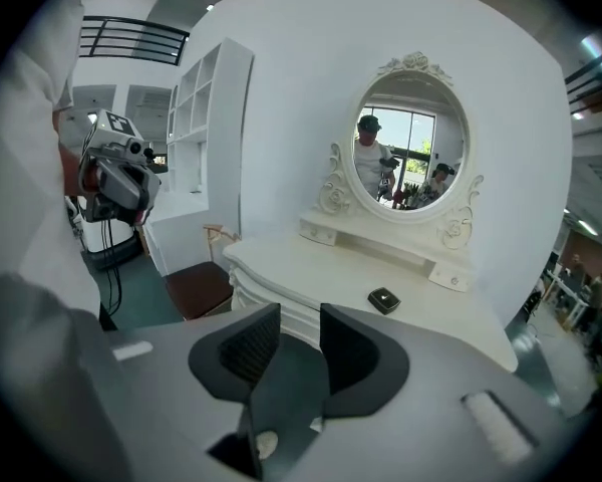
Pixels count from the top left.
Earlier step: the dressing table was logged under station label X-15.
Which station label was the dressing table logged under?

X-15

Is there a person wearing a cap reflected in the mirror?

Yes, there is.

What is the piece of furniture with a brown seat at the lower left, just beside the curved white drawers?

It is a chair.

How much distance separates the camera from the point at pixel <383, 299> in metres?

0.350 metres

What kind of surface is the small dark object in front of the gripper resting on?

It is resting on the top of a cream-white dressing table.

